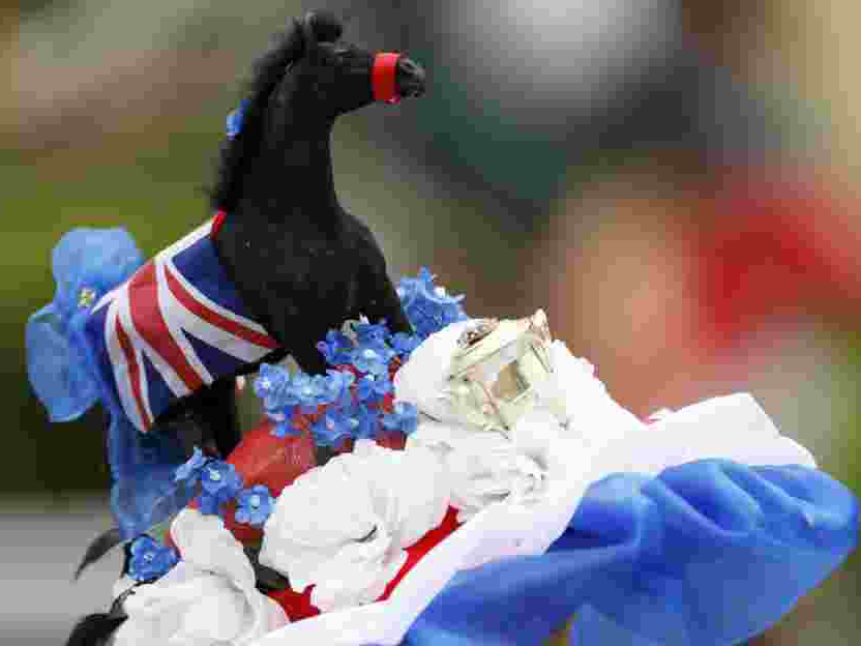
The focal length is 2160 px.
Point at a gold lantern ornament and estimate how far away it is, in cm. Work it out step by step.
Position in the image: (504, 374)
Edge pixels: (459, 416), (548, 330)
Apparent span = sqrt((548 - 459)**2 + (416 - 330)**2) = 124 px
True span ~ 4.3 cm
Distance = focal length * true span / apparent span = 2160 * 4.3 / 124 = 74.9 cm
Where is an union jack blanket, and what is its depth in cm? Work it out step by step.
Position in the image: (173, 329)
Edge pixels: (114, 399), (221, 212)
Apparent span = sqrt((221 - 114)**2 + (399 - 212)**2) = 215 px
True span ~ 8.2 cm
Distance = focal length * true span / apparent span = 2160 * 8.2 / 215 = 82.4 cm
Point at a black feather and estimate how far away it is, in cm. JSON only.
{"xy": [85, 643], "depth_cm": 84.3}
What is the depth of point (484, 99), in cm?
106.1
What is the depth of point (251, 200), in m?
0.807
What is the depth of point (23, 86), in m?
1.075
